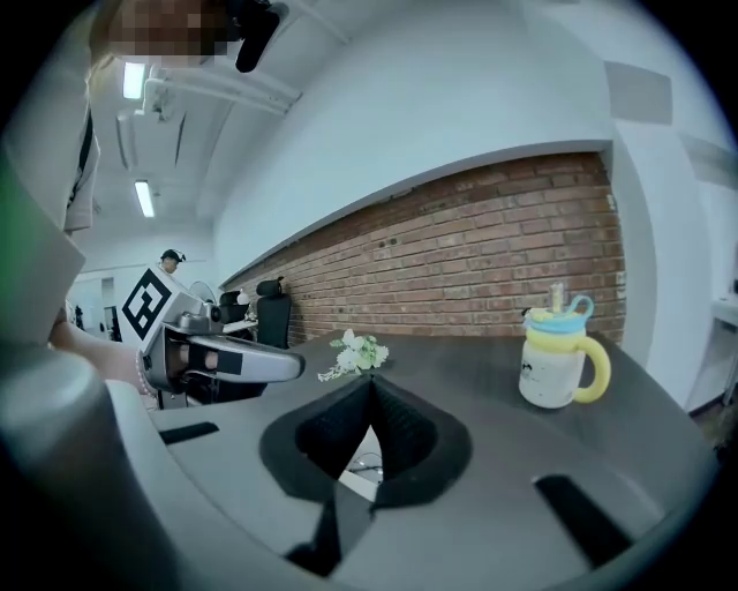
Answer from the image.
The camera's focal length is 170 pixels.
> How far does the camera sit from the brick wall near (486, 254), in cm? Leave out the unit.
63.0
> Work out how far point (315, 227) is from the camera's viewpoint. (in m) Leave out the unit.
1.089
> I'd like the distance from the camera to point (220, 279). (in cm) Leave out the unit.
298.9
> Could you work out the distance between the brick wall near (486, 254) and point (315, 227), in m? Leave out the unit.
0.992
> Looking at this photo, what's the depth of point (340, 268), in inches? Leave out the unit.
43.2
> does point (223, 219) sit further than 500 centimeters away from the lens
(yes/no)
no
